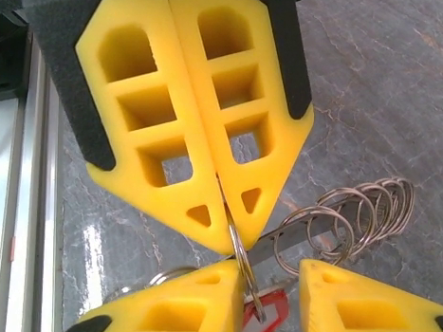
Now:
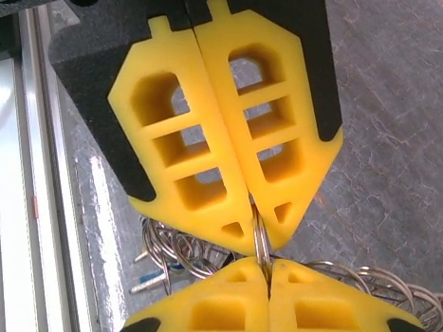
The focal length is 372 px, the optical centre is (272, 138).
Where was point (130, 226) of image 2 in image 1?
[114, 270]
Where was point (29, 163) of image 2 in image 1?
[15, 200]
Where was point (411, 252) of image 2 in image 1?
hidden
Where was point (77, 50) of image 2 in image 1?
moved
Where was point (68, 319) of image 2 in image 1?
out of view
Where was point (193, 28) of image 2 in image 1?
moved
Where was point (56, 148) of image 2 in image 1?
[46, 185]
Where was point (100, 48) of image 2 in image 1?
moved
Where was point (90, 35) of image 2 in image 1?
moved
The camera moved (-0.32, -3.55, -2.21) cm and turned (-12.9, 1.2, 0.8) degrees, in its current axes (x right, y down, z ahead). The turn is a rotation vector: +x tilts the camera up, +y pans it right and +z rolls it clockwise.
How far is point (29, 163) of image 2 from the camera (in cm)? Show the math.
In image 1: (15, 200)
Lens distortion: small
Corrected for the turn = (15, 200) rotated by (12.9, -1.2, -0.8) degrees = (7, 120)
Disparity in y = 120 − 163 = -43 px
Pixels from centre = 120 − 138 = -18 px
Depth = (focal length × move down − pixels from centre × move ahead) / disparity = (372 × (-3.55) − (-18) × (-2.21)) / (-43) = (-1320.6 − 39.78) / (-43) = -1360.38 / (-43) = 31.6 cm
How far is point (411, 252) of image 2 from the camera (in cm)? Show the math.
In image 1: hidden, so can't triangulate
Depth ≈ 29.8 cm
